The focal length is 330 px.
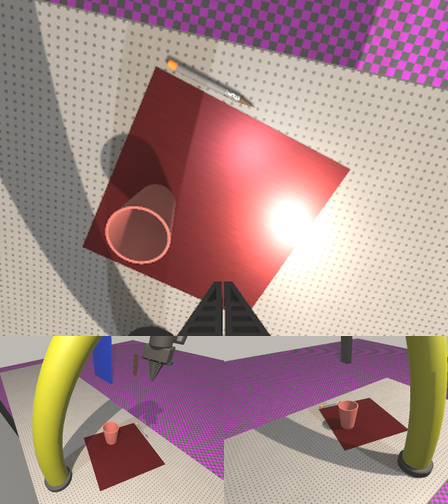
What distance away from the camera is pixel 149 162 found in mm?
398

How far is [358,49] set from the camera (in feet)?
3.650

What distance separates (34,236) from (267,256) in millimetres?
320

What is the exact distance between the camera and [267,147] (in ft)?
1.268

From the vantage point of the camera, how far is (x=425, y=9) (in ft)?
3.506

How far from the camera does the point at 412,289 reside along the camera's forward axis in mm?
443

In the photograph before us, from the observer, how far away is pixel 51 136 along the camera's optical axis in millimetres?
393

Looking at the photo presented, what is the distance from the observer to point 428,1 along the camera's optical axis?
1062mm

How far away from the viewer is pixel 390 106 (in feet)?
1.206

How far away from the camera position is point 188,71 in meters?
0.356

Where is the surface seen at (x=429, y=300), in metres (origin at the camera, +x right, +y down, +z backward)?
(0.282, 0.184, -0.447)

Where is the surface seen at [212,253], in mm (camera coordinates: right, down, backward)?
(-17, 117, -436)

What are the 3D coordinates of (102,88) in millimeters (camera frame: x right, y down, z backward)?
(-138, -88, -373)
